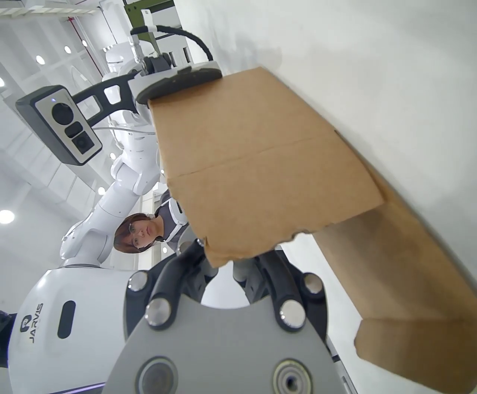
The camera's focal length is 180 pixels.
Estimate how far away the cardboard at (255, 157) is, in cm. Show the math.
Real span ~ 7.7 cm
Endpoints: (170, 191), (332, 127)
Apparent span = sqrt((332 - 170)**2 + (191 - 127)**2) = 174 px
Depth = focal length * real span / apparent span = 180 * 7.7 / 174 = 8.0 cm
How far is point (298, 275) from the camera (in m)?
0.071
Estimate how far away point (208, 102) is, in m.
0.100
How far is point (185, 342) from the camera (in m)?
0.048
